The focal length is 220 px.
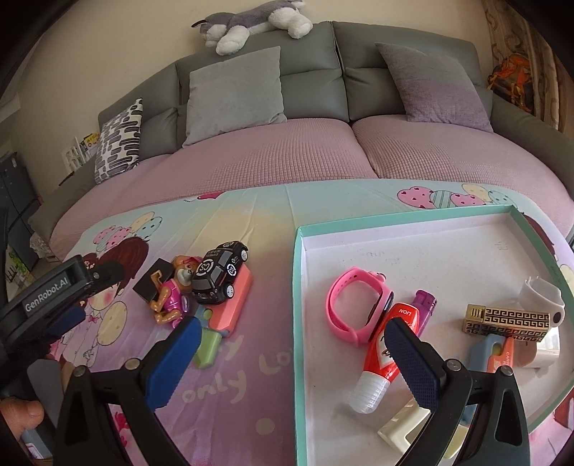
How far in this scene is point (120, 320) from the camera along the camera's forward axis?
0.660ft

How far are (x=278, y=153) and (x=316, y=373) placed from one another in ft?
1.445

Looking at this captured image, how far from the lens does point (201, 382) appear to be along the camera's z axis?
149mm

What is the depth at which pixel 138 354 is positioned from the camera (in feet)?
0.554

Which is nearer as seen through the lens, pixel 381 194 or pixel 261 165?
pixel 381 194

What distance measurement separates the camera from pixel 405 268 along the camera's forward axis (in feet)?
0.602

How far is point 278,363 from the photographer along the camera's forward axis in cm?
15.3

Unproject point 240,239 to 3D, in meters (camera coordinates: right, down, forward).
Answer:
(-0.059, -0.016, 0.255)

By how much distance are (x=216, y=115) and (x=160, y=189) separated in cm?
37.6

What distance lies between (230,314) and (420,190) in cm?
28.8

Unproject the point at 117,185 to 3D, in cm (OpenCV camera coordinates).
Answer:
(-72.9, -28.5, 68.1)

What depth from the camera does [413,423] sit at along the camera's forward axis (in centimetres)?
8.0

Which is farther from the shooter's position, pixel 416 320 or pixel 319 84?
pixel 319 84

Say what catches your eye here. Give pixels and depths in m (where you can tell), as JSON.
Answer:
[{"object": "salmon-pink rectangular case", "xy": [233, 305], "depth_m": 0.180}, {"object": "white curved band", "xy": [544, 298]}, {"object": "pink rubber wristband", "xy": [355, 305], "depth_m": 0.171}, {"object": "teal-rimmed shallow tray", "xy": [297, 287], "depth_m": 0.166}, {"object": "pink seat cover", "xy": [287, 151], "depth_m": 0.457}, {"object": "cartoon-printed cloth", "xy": [251, 376], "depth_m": 0.149}]

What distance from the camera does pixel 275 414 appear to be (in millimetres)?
125

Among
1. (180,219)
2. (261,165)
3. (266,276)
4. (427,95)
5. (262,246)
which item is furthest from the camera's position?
(427,95)

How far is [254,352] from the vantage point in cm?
16.3

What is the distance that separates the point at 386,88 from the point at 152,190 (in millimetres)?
859
